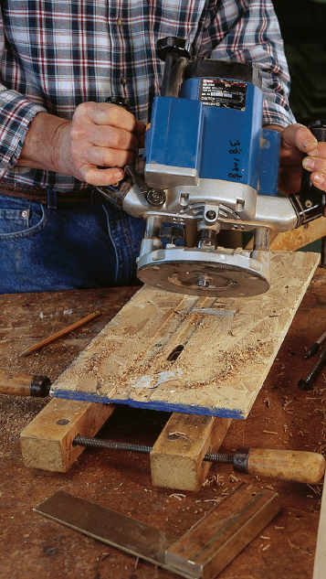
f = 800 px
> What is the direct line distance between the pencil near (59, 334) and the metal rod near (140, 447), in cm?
around 31.6 cm
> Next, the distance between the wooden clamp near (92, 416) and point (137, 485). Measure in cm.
around 9.8 cm
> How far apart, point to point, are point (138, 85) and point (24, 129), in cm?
around 21.4 cm
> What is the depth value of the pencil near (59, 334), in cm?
around 110.7 cm
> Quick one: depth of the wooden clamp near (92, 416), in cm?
around 88.3 cm
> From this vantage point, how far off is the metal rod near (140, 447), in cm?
around 83.3 cm
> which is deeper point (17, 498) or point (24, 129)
point (24, 129)
